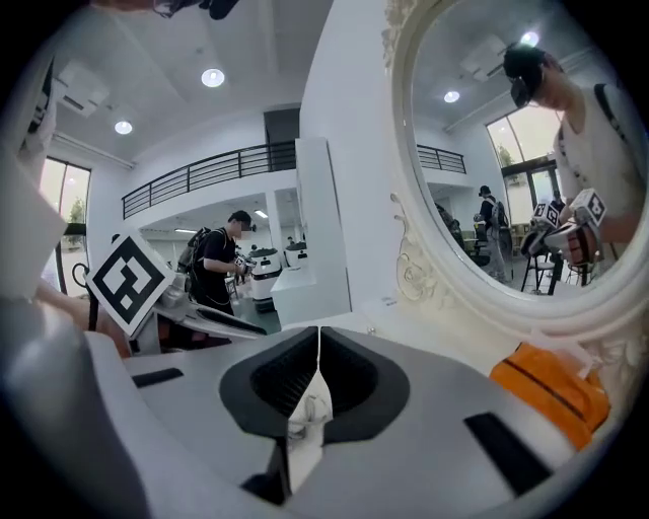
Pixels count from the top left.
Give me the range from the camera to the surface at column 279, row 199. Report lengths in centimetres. approx. 369.8 cm
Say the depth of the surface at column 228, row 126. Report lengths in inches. approx. 122.7 in
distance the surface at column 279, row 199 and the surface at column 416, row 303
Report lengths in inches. approx. 154.2 in
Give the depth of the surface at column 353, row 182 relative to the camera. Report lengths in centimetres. approx. 77.4 cm
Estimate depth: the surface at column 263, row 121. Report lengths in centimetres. approx. 324.3 cm
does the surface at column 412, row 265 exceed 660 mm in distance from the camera no
